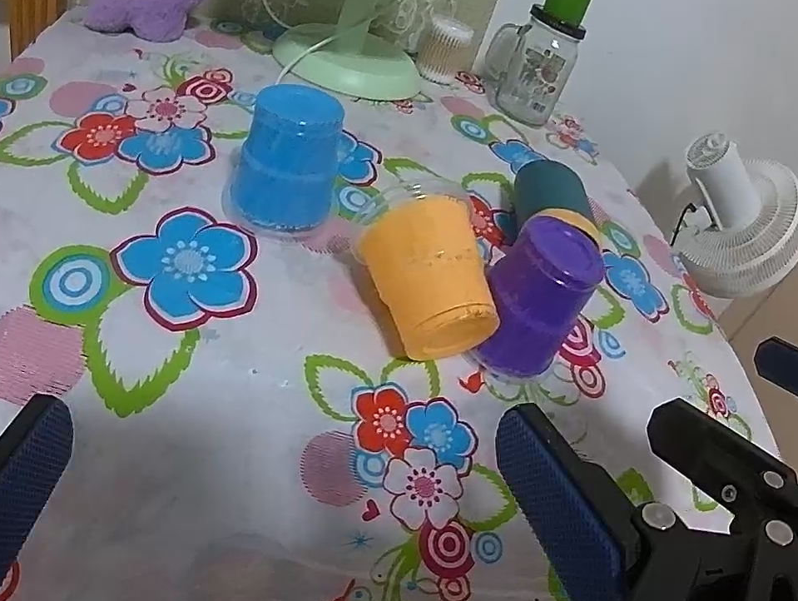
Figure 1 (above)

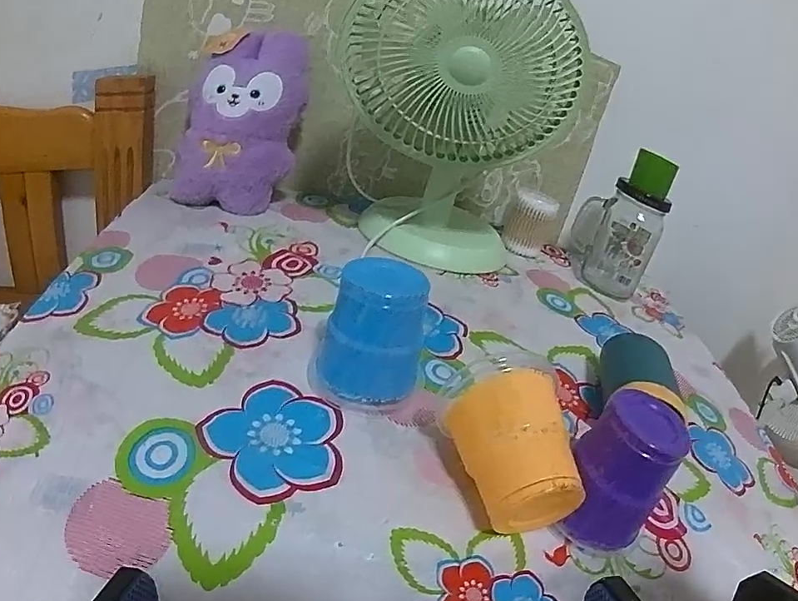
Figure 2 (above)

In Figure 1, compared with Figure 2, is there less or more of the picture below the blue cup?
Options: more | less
more
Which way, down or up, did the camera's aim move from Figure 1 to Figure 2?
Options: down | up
up
